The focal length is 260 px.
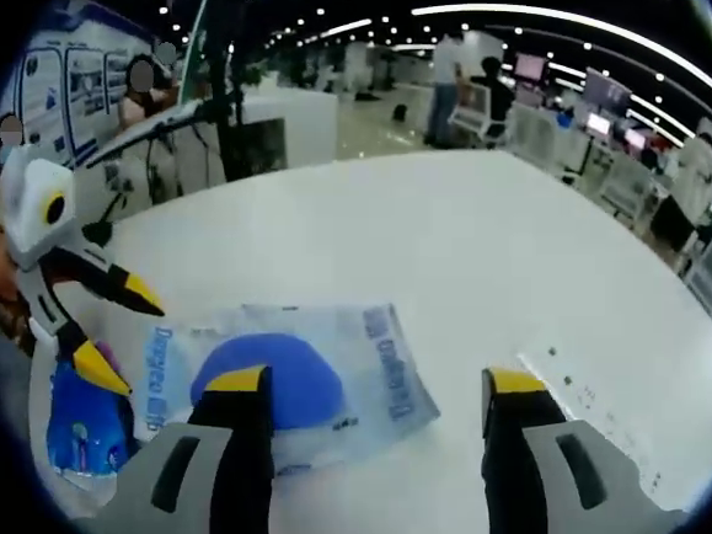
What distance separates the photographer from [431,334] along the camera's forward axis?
0.206m

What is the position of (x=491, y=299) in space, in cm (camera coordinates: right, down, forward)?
(13.3, 3.3, 23.3)

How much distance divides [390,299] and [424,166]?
0.368 metres

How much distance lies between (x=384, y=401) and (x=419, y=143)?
12.035 feet

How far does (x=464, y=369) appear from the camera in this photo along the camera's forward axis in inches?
7.06

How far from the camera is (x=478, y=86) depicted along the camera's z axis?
1.879 metres

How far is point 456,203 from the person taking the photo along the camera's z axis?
0.378 m

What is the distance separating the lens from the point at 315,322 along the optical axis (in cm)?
20.5

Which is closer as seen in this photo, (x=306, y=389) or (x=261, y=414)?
(x=261, y=414)

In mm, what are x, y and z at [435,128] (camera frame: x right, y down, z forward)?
(1009, -1784, 2911)

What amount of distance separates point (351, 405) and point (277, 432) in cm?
5.3

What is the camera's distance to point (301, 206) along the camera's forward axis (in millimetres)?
356

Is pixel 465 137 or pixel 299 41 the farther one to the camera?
pixel 299 41

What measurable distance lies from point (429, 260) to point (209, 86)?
2.094 feet

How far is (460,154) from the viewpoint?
59.2 cm

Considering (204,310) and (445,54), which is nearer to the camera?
(204,310)

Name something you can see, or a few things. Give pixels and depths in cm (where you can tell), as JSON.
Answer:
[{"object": "table", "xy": [467, 262], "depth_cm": 27.5}, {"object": "dark blue wrapper", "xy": [80, 428]}]

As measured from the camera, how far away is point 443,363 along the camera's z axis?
0.606 feet
